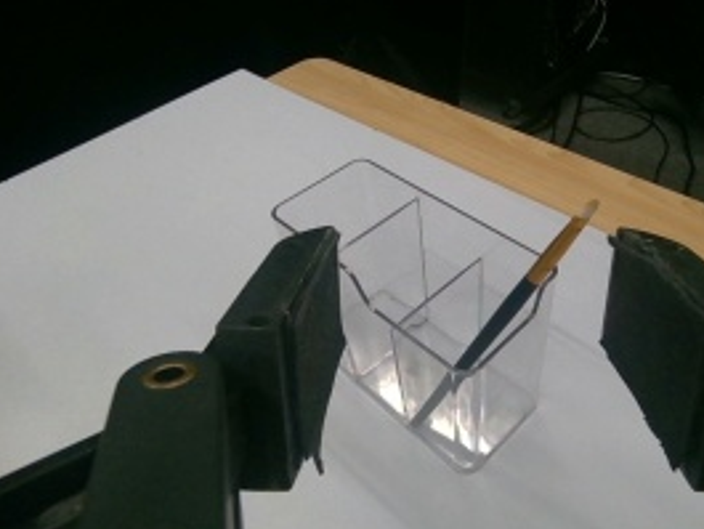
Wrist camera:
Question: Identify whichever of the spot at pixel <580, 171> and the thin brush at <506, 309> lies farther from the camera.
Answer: The spot at pixel <580, 171>.

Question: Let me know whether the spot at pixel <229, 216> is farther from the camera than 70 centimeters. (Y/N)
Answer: N.

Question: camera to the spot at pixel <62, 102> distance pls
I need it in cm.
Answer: About 82.2 centimeters.

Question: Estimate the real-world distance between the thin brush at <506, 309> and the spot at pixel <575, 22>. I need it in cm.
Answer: About 177.9 centimeters.

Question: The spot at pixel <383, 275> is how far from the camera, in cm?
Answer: About 30.8 centimeters.

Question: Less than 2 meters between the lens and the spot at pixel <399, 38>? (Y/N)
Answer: Y.

